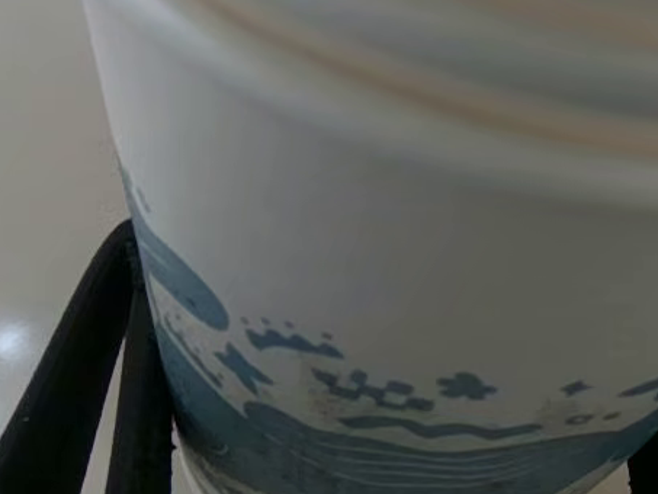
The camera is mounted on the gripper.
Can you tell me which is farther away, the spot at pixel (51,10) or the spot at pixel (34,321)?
The spot at pixel (51,10).

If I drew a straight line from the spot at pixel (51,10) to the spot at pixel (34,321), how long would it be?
8.9 centimeters.

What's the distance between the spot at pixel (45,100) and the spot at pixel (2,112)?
1.0 centimeters.

